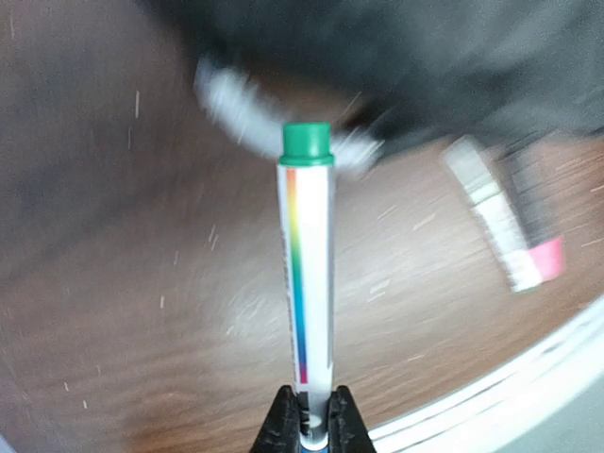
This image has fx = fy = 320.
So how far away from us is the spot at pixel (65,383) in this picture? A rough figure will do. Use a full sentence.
The range from the camera to the spot at pixel (65,383) is 199 millimetres.

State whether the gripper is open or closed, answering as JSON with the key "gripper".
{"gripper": "closed"}

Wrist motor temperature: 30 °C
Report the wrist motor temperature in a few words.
30 °C

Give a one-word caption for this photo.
Marker

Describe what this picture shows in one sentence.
A gripper holds a white marker with a green cap and a rainbow stripe above a brown wood-grain surface, with blurry dark and white items in the background.

